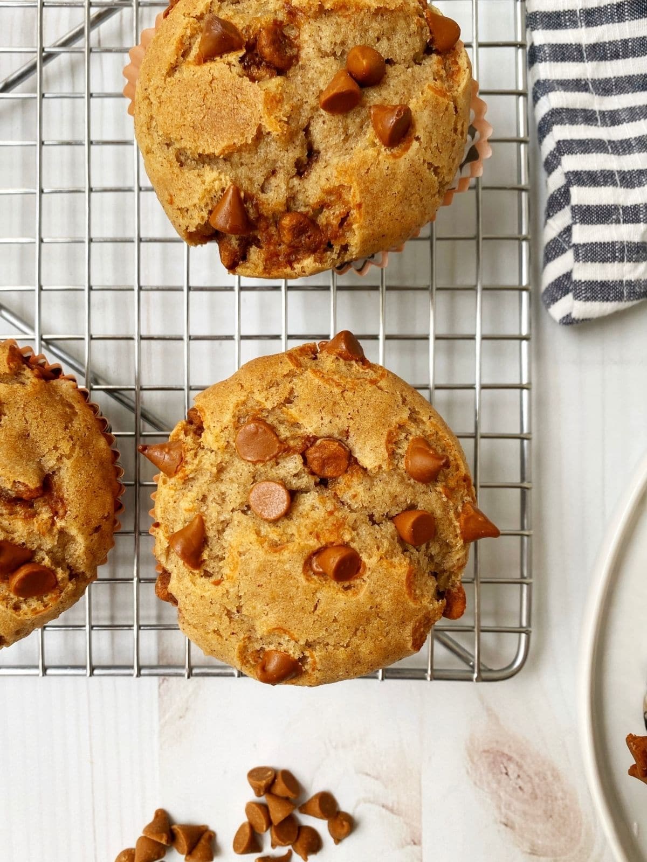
Tell me how long the scattered butterscotch chip @ (190, 541) is, end to end. [centimetres]
1.2 centimetres
How far do you reckon the muffin @ (311, 518) is from the peach muffin liner @ (459, 183)?
a) 20.1 centimetres b) 4.3 centimetres c) 9.3 centimetres
c)
I'm curious how long the peach muffin liner @ (459, 183) is.
a) 8.9 centimetres b) 2.8 centimetres c) 5.0 centimetres
a)
Before I do anything, I need to know how wide the muffin @ (311, 518) is.
a) 5.1 centimetres b) 11.5 centimetres c) 7.6 centimetres d) 17.4 centimetres
c)
